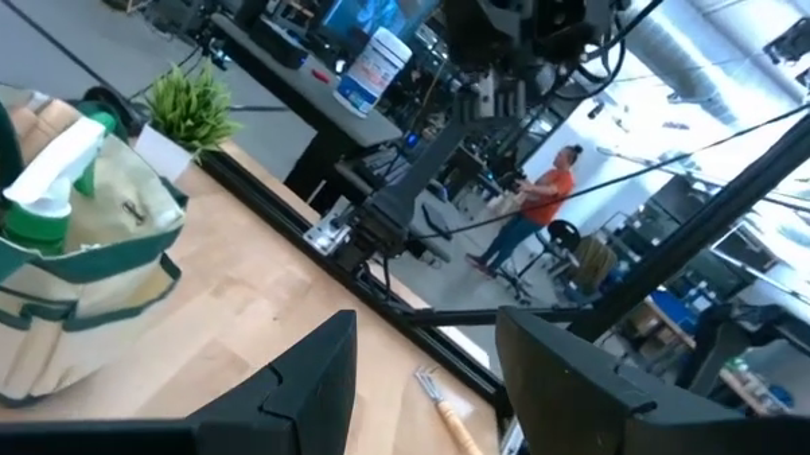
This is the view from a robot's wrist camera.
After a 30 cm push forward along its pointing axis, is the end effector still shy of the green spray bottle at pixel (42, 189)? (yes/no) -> No.
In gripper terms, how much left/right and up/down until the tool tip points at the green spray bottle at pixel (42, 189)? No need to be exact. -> Roughly 21 cm to the left and 0 cm up.
